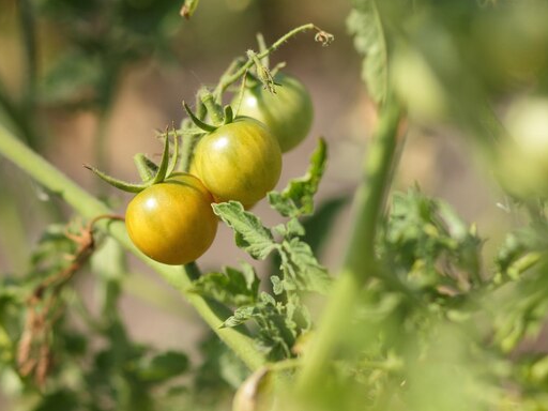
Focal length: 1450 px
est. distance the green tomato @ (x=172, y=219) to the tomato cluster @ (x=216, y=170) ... 0.02 meters
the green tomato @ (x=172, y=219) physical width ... 0.03 meters
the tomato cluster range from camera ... 0.49 meters
